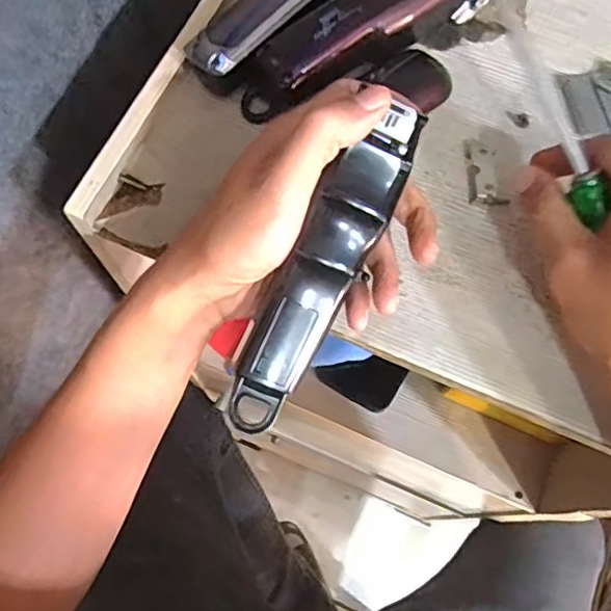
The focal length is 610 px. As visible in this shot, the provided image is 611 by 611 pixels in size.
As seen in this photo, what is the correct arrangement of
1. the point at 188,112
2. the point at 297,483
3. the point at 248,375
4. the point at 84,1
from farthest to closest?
the point at 297,483 > the point at 84,1 > the point at 188,112 > the point at 248,375

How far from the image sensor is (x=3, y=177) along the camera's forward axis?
0.430 meters

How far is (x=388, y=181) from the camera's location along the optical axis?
0.288 meters

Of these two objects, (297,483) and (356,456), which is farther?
(297,483)

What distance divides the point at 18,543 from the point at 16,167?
25.8 centimetres

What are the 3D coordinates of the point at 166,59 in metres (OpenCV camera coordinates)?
(-0.087, -0.154, 0.385)

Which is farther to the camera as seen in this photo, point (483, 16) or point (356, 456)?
point (356, 456)

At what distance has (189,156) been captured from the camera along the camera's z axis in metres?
0.377

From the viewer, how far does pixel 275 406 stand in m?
0.306

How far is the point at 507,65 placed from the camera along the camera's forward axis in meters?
0.395

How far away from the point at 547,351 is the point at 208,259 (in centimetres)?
19.1

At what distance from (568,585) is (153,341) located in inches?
21.57

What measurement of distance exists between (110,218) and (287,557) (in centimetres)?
58.9

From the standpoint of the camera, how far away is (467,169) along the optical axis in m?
0.369

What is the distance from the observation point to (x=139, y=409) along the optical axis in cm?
32.9

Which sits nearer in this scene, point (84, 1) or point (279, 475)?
point (84, 1)

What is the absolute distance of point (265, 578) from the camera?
2.556 ft

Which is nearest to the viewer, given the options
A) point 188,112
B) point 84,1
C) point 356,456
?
point 188,112

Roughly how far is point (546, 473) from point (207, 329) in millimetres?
401

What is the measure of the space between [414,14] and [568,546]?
0.561 metres

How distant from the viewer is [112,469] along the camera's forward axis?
0.336m

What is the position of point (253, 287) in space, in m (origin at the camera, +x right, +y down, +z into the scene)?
(-0.027, -0.009, 0.317)

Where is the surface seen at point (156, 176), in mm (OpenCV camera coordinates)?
(-90, -78, 368)
